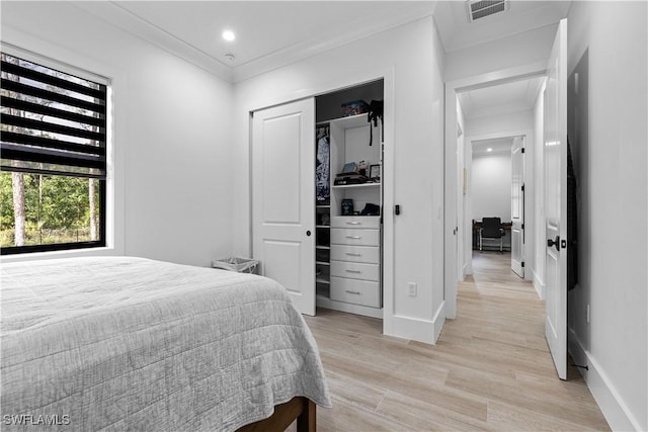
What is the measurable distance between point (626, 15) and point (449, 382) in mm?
2028

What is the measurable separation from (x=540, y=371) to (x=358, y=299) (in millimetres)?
1542

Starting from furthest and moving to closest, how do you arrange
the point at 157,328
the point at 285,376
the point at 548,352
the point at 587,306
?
1. the point at 548,352
2. the point at 587,306
3. the point at 285,376
4. the point at 157,328

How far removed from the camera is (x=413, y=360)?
83.2 inches

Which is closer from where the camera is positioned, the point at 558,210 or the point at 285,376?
the point at 285,376

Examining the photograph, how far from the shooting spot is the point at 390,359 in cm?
213

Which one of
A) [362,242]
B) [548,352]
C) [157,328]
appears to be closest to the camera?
[157,328]

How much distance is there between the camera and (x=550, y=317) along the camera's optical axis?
2254 millimetres

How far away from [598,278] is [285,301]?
1714 millimetres

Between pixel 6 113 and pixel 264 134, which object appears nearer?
pixel 6 113

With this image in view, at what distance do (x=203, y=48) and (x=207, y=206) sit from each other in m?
1.56

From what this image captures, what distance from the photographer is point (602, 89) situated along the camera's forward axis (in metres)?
1.62

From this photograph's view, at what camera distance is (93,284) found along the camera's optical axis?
3.65ft

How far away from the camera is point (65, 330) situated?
70cm

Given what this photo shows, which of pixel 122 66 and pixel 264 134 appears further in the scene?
pixel 264 134

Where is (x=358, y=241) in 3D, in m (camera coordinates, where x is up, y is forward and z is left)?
(-0.25, 3.08, -0.35)

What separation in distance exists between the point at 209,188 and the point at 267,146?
772 mm

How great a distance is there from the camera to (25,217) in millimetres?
2156

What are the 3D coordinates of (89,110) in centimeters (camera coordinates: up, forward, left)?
(82, 241, 183)

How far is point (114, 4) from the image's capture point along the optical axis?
2.34 metres

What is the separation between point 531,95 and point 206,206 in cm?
446

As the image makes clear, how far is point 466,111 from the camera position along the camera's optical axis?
15.9 ft

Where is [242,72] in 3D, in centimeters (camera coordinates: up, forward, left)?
(159, 342, 90)
